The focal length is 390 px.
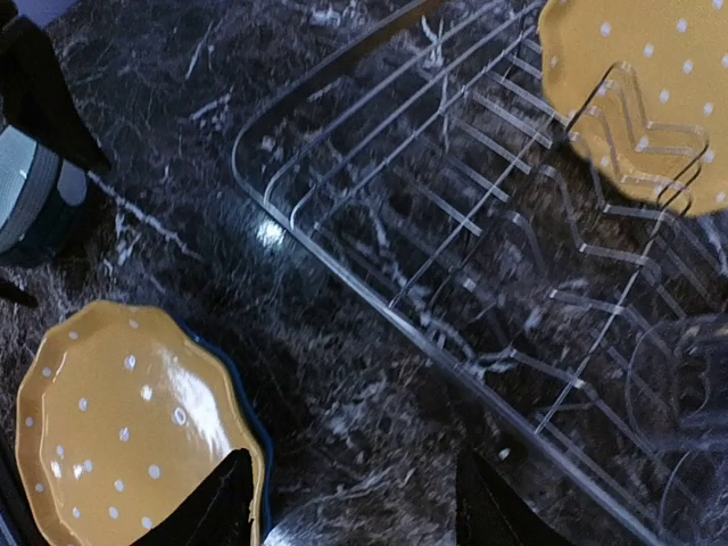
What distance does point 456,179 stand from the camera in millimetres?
263

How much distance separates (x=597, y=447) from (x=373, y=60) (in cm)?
34.5

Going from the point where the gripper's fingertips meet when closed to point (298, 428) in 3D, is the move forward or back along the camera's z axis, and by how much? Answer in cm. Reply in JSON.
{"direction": "forward", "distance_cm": 12.6}

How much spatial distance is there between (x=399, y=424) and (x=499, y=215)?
0.153m

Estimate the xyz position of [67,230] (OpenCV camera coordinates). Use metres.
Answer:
(-0.207, -0.032, 0.229)

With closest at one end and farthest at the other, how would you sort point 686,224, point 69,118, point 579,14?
1. point 69,118
2. point 579,14
3. point 686,224

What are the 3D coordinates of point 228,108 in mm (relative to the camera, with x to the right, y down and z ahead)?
(-104, -138, 294)

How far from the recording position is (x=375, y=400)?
8.76 inches

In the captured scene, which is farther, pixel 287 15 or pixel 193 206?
pixel 287 15

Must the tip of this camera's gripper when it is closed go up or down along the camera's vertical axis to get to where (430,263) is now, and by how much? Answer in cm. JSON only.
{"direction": "up", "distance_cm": 5.9}

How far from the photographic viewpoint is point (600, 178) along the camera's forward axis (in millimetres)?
261

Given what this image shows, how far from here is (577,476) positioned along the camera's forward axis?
200 mm

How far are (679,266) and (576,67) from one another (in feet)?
0.577

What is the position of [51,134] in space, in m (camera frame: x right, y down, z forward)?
(-0.135, -0.062, 0.131)

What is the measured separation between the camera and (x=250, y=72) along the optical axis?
30.6 cm

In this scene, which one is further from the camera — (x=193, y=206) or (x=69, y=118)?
(x=193, y=206)

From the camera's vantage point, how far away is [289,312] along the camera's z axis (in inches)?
9.47

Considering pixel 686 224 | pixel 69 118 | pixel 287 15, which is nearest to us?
pixel 69 118

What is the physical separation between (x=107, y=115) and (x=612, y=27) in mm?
417

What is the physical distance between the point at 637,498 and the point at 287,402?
0.828 ft

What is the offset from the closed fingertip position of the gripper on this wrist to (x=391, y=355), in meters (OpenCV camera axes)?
(0.023, -0.003, 0.137)

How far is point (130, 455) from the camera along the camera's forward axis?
0.623 ft

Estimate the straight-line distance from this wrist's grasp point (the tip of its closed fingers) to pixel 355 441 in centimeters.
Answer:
13.1

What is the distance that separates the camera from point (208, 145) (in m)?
0.283

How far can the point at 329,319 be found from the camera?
0.238 meters

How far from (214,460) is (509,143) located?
29.2 cm

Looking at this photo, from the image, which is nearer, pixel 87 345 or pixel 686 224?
pixel 87 345
